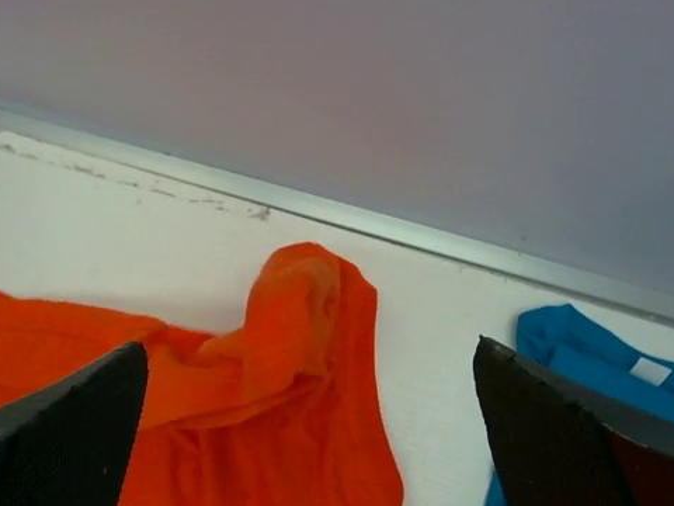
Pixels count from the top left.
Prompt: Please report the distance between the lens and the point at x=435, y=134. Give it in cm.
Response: That's 35.0 centimetres.

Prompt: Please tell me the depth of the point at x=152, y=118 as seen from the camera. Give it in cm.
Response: Approximately 42.8 centimetres.

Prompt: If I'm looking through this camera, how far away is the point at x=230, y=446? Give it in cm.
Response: Depth: 40.1 centimetres.

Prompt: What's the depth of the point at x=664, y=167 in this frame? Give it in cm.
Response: Approximately 32.2 centimetres.

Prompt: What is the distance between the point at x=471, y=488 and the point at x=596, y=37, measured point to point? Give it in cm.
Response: They're about 31.4 centimetres apart.

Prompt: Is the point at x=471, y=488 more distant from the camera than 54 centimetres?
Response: nope

